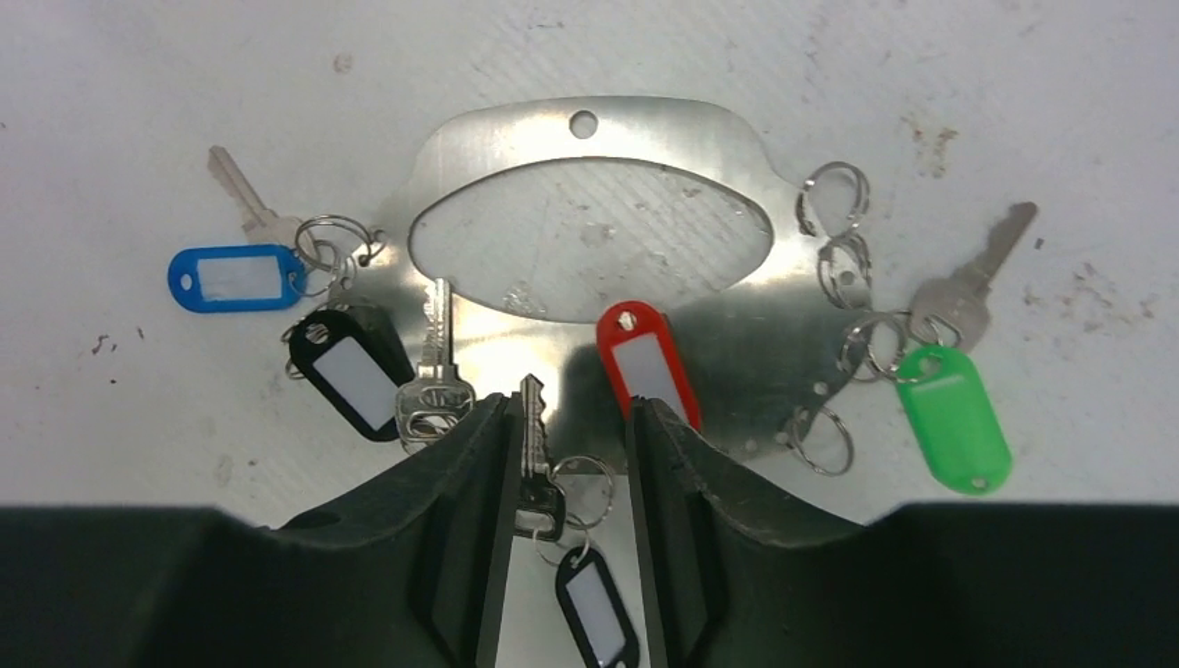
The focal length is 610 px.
Which edge should a side-to-side scan start from, right or left, if the green tag near x=939, y=386 is meant to come after the black tag near x=587, y=590? -> left
Which of the black tag near x=587, y=590 or the silver key near x=951, y=298 sits with a smaller gap to the image's upper border? -> the silver key
If the image is covered over from the bottom upward, is the blue tag near x=227, y=279 hidden before the black tag near x=587, y=590? -> no
Moving the silver key near x=951, y=298 away from the photo's centre by pulling: which side is the puller on, left or right? -> right
Suppose a gust pushed the blue tag near x=227, y=279 leftward in the camera's view. Would that bring it nearer to the red tag near x=636, y=347 side to side? -> no
